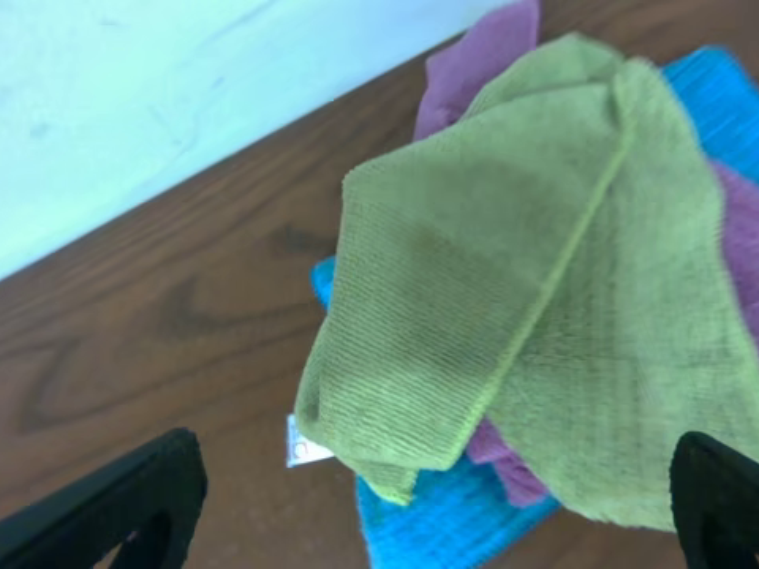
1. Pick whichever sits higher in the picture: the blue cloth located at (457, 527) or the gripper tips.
the gripper tips
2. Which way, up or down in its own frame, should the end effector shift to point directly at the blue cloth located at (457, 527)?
down
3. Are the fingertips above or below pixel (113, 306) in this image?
below
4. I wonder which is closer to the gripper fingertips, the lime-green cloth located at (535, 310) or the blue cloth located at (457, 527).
the lime-green cloth
